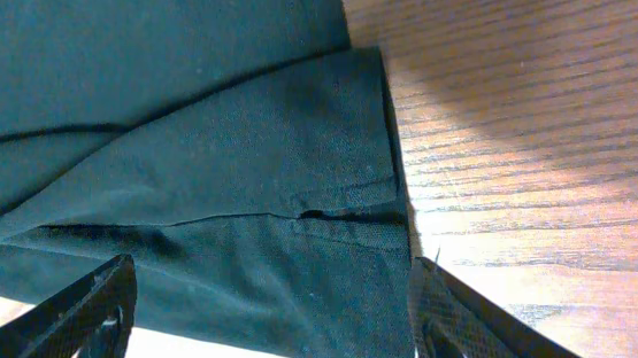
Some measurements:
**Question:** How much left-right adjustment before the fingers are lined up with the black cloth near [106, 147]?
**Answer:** Left 9.3cm

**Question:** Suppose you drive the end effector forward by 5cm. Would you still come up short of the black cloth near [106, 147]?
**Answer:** Yes

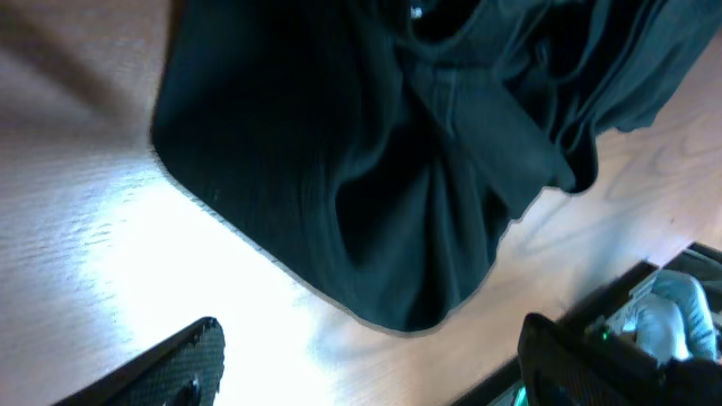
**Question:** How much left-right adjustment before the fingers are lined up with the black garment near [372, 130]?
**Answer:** Right 0.4cm

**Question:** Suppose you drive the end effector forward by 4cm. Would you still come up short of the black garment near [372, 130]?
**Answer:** Yes

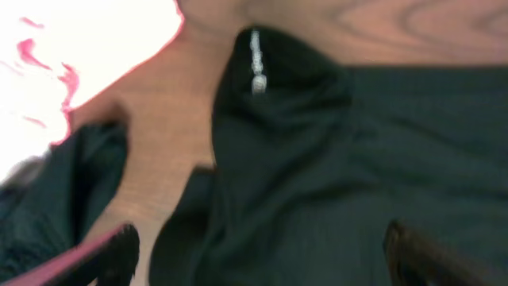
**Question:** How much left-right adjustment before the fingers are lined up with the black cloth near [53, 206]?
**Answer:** Left 17.9cm

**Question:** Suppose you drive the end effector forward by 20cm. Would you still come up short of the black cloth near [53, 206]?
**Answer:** No

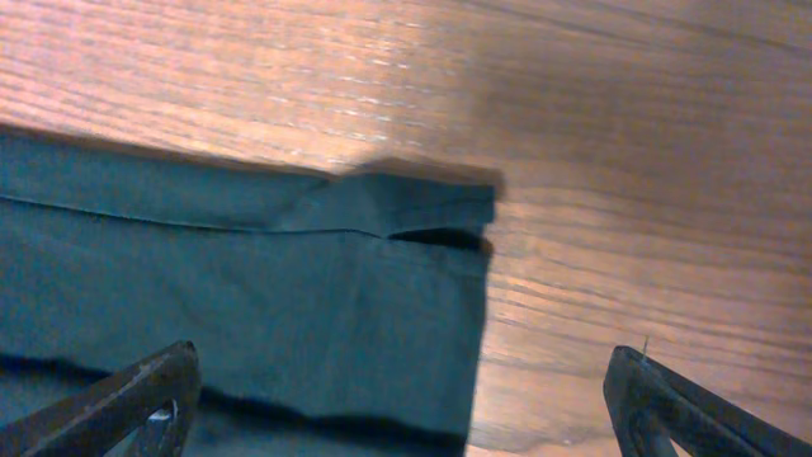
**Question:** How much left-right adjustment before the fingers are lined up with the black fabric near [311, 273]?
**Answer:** Left 4.1cm

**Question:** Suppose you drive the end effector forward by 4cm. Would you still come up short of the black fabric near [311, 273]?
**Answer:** Yes

